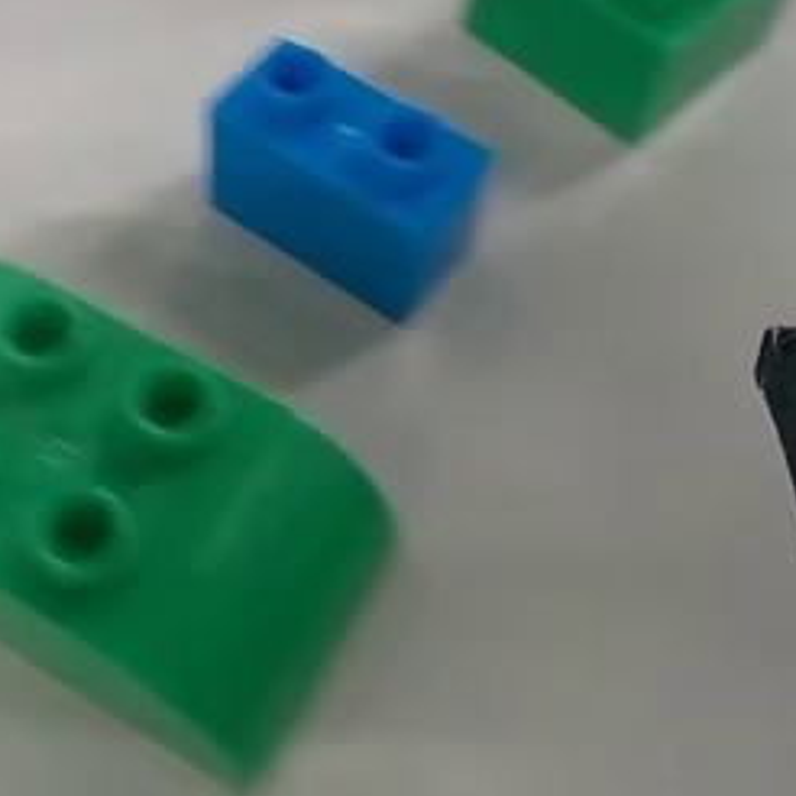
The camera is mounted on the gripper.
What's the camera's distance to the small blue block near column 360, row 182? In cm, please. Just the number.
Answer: 15.0
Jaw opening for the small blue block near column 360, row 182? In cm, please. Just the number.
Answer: 2.4
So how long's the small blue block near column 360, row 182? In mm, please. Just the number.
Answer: 35
